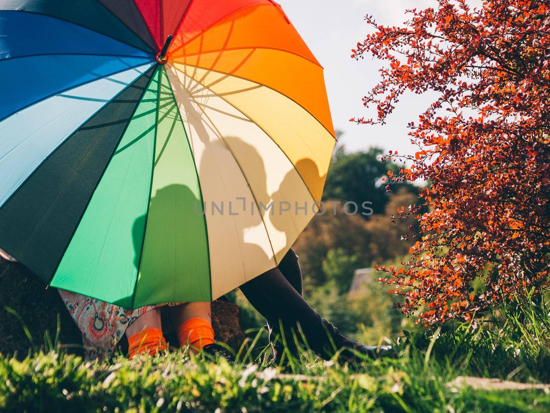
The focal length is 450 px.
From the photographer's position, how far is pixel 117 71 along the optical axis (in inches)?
94.2

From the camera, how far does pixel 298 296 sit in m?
2.79

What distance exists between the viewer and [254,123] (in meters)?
2.75

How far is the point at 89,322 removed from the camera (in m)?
2.53

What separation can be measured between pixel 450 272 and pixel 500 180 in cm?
73

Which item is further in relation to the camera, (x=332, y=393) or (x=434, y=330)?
(x=434, y=330)

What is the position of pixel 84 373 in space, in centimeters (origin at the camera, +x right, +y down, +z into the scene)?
(-75, 66, 178)

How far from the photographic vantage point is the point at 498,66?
313cm

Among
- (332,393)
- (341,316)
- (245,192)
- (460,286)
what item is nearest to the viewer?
(332,393)

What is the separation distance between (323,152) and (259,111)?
1.75ft

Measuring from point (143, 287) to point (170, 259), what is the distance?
190mm

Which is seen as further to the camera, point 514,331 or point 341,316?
point 341,316

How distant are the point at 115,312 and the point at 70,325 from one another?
20.2 inches

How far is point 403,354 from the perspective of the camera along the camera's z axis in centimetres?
223

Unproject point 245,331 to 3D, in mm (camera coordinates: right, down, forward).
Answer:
(-209, 878, 3164)

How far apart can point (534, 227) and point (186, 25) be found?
2530 mm

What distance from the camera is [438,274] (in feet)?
10.5

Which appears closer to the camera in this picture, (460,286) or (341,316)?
(460,286)

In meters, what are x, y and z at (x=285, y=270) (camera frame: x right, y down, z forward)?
(0.07, 0.44, 3.10)

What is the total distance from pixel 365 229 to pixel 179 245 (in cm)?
3828

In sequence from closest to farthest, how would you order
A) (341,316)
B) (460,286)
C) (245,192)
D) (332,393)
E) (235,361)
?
(332,393), (235,361), (245,192), (460,286), (341,316)

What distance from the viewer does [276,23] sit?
113 inches

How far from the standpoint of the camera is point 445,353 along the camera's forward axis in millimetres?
2520
